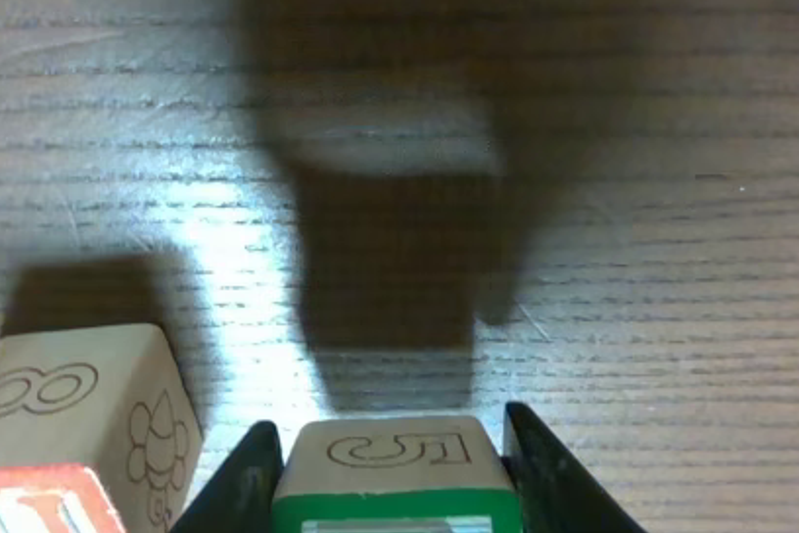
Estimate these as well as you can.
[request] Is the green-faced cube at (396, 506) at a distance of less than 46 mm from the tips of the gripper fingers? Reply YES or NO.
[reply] YES.
